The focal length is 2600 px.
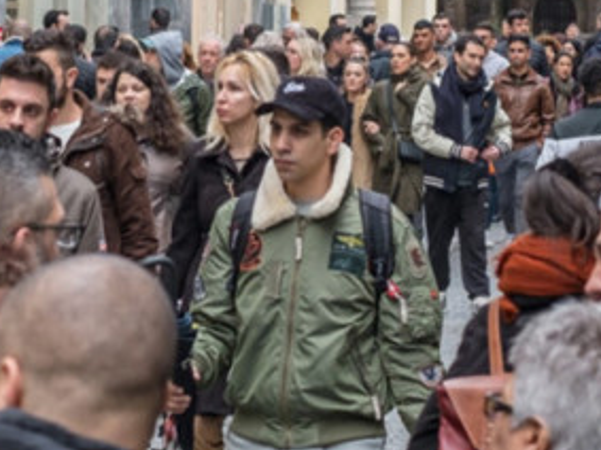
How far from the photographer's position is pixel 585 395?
3.93m

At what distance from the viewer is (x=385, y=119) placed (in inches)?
683

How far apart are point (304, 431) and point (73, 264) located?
3.60 m

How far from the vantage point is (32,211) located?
4.97m

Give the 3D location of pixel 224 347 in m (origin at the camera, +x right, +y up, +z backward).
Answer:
(-0.21, -0.34, -7.20)

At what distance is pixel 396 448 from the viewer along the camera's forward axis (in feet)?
40.1

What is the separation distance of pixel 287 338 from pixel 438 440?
147 centimetres

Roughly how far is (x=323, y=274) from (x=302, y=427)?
417mm

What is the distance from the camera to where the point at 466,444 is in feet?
18.0

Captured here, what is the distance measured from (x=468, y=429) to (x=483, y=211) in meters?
11.9

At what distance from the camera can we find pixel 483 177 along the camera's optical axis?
1725 cm

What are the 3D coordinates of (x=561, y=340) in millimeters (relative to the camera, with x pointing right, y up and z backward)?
(399, -177, -3996)

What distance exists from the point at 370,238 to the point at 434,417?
1496mm

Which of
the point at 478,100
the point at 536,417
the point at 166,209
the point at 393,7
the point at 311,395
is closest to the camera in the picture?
the point at 536,417

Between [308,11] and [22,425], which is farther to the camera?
[308,11]

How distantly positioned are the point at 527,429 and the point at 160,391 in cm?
77

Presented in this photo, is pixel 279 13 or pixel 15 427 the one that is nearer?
pixel 15 427

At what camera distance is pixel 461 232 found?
17.4 meters

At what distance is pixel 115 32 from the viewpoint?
64.4 feet

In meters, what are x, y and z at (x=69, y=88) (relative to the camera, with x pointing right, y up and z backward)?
(-0.89, 0.53, -10.00)

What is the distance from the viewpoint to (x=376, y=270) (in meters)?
7.08

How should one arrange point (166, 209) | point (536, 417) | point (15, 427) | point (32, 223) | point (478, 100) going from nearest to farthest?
point (15, 427) < point (536, 417) < point (32, 223) < point (166, 209) < point (478, 100)

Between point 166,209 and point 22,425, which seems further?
point 166,209
